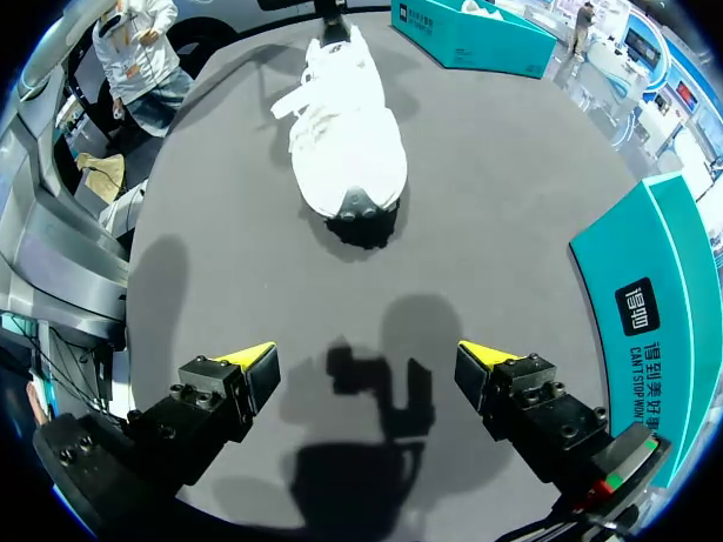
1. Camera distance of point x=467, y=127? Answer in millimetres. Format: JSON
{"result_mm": 297}
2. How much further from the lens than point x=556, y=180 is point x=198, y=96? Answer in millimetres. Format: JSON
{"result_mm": 142}
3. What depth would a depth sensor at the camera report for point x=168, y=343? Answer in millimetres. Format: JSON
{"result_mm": 224}
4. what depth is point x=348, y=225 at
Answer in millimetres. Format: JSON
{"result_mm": 256}
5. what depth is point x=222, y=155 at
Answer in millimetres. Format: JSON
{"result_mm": 310}
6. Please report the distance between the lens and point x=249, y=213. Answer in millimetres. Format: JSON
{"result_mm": 270}
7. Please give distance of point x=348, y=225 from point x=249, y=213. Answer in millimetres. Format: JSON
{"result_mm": 122}
